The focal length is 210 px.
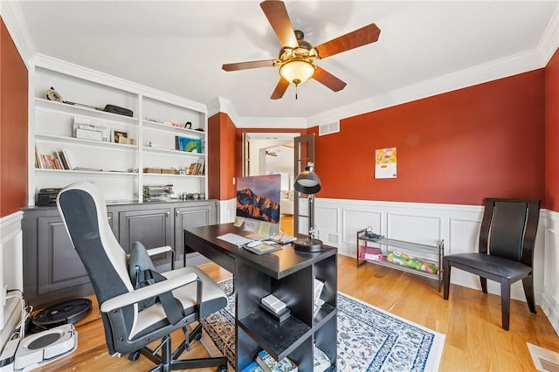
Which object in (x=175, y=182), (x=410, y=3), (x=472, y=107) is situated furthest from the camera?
(x=175, y=182)

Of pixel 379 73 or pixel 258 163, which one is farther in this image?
pixel 258 163

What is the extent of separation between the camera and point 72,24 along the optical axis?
5.74 ft

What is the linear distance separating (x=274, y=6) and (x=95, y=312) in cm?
287

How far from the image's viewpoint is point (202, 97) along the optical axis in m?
3.14

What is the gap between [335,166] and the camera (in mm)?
3705

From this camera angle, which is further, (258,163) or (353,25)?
(258,163)

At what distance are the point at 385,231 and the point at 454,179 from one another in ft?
3.53

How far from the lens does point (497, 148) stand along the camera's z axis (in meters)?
2.27

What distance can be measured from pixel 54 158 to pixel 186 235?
1.93m

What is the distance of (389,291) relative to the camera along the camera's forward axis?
7.66 feet

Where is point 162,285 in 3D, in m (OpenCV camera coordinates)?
(-0.55, 0.47, 1.00)

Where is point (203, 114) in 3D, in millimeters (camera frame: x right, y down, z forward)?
(-1270, -1196, 3553)

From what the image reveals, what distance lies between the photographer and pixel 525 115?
213 cm

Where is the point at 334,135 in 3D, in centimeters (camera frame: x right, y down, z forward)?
(97, -88, 371)

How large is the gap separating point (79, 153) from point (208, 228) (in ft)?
6.80

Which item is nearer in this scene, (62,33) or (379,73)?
(62,33)

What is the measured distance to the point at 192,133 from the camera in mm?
3451

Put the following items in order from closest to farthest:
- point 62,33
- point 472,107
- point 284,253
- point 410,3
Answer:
point 284,253 < point 410,3 < point 62,33 < point 472,107

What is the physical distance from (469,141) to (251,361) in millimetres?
3048

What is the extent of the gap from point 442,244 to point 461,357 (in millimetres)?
1297

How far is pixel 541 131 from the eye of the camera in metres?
2.05

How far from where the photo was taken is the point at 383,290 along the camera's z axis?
2355mm
